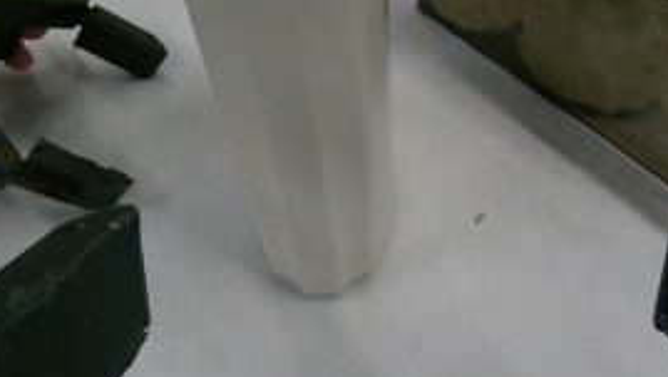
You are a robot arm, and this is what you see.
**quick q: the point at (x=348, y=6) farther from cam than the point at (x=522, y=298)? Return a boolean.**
False

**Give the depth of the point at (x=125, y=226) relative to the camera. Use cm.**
8.0cm from the camera.

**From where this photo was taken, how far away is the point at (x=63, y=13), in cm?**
It's roughly 26.0cm from the lens.

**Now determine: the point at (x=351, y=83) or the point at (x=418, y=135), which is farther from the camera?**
It's the point at (x=418, y=135).

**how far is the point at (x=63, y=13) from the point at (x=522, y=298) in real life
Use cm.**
I'd say 24.3cm.

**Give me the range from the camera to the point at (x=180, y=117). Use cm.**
About 27.1cm from the camera.

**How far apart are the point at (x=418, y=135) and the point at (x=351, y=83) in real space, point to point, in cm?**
I'd say 11.4cm.

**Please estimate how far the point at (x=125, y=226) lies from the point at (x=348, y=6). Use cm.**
The distance is about 7.8cm.

